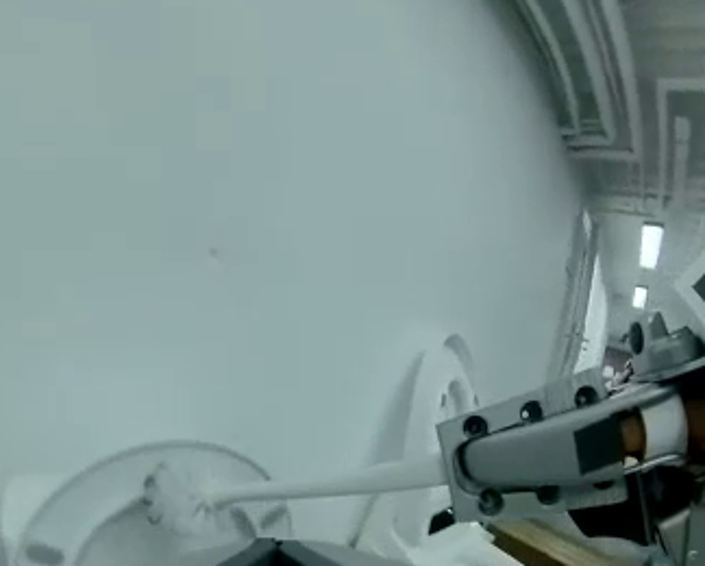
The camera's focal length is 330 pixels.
> I'd like to know the distance between point (227,353) and point (518,382). I need it in m. Return JSON.
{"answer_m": 1.767}
> From the camera's point of view, which is nearer: point (236,349) or point (281,532)? Return JSON.
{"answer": "point (281,532)"}
> Say which is more distant from the camera: point (227,353) or point (403,427). Return JSON.
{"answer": "point (403,427)"}
> how far away is point (462,223) from the camera in this shot
I need it in m. Return JSON.
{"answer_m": 1.092}
> What depth would a depth sensor at the camera report for point (518,382)? I need it in m. Return JSON.
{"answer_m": 1.788}
